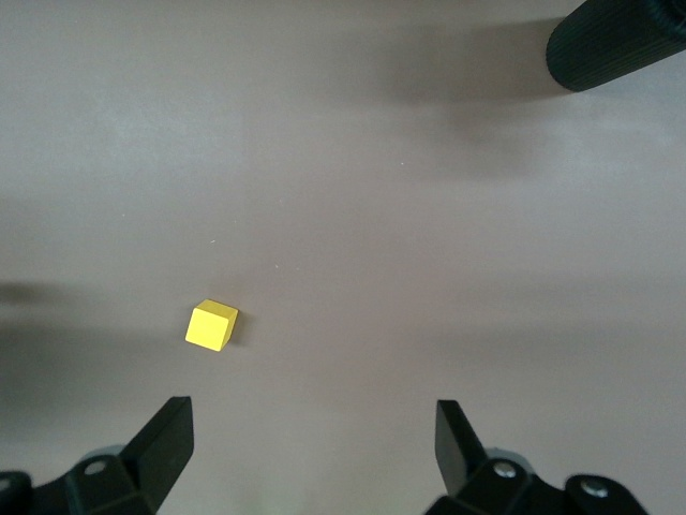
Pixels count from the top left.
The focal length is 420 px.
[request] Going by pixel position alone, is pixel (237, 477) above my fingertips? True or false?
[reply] False
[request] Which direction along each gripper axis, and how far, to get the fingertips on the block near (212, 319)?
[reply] Left by 0.163 m, down by 0.065 m, forward by 0.386 m
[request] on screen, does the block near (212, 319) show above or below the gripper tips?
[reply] Above
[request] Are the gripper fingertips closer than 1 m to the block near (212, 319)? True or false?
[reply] True
